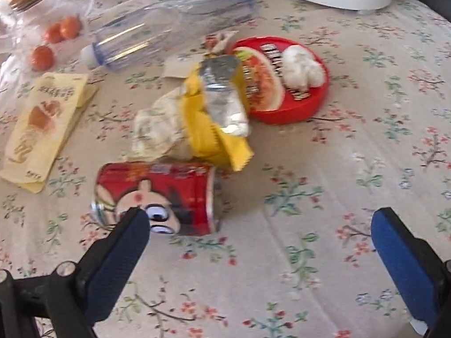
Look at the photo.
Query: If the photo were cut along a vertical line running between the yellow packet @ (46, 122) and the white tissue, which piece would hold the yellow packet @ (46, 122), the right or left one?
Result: left
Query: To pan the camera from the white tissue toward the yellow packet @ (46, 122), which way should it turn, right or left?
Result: left
